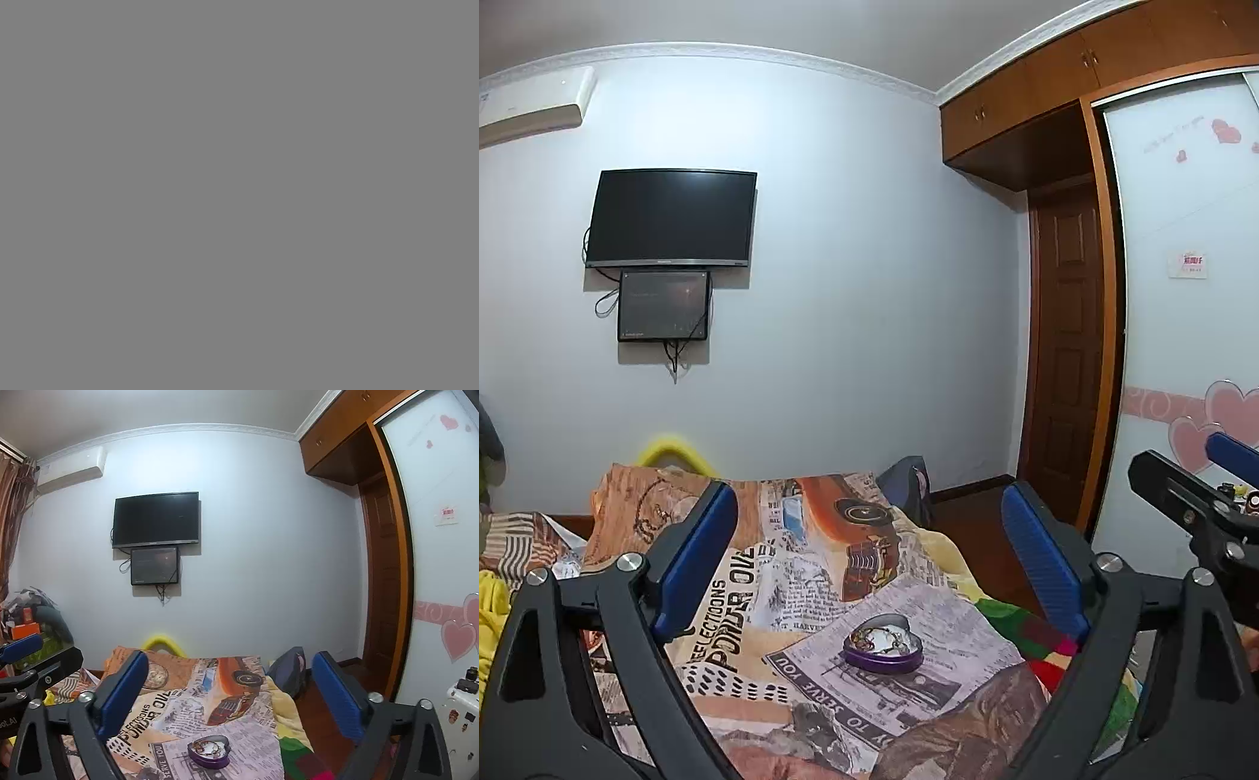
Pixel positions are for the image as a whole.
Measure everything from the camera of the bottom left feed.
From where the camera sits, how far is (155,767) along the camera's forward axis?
0.289 meters

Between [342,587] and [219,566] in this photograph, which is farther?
[342,587]

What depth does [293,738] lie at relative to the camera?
42.2 centimetres

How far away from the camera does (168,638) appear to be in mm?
1615

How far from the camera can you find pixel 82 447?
136.1cm

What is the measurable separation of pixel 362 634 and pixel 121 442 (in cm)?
327.4

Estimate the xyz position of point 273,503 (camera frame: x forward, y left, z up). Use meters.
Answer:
(1.778, -0.311, 0.745)

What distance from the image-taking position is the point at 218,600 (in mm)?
1692

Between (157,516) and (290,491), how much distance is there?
1.239m

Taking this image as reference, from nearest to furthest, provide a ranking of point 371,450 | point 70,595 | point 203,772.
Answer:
point 203,772, point 371,450, point 70,595

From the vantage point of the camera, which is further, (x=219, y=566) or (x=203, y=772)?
(x=219, y=566)

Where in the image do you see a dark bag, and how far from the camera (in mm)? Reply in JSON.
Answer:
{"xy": [288, 670], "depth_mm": 1543}

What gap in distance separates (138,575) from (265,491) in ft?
4.340

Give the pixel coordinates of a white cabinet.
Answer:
(469, 724)

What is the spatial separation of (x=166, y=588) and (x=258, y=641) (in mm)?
904

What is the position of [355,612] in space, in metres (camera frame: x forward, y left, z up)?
(1.994, -1.279, -0.281)

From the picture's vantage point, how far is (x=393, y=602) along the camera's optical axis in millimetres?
1545

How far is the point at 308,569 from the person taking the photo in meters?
1.853

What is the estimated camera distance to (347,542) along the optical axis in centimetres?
194.8
